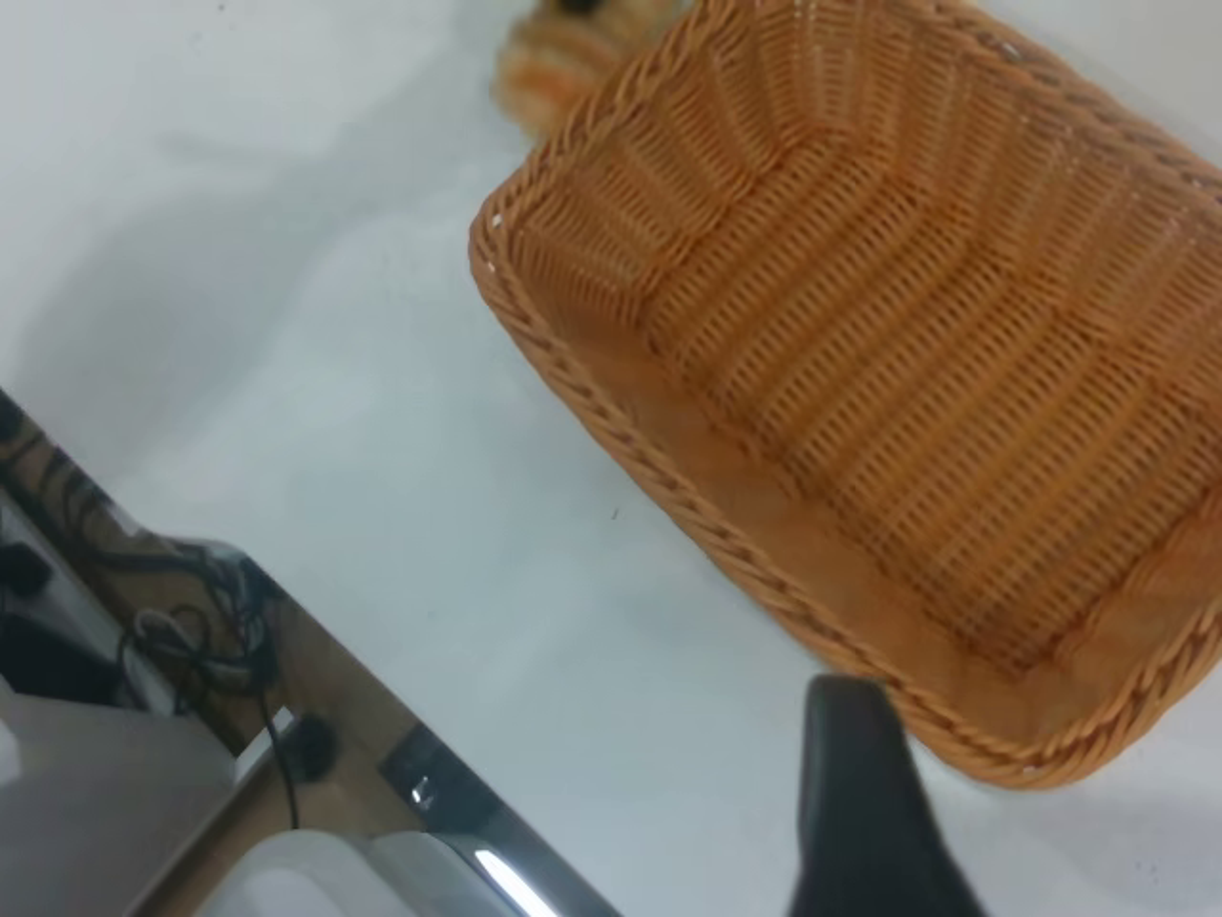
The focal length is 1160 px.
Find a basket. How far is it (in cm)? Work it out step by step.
Pixel: (631, 411)
Opposite edges: (721, 570), (1141, 118)
Apparent span = √((1141 - 721)² + (570 - 118)²) = 617 px
True span ≈ 21.1 cm
Distance from the camera = focal length × true span / apparent span = 1160 × 21.1 / 617 = 39.7 cm
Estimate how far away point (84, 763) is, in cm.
108.1
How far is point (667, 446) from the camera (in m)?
0.416
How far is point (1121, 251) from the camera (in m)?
0.427
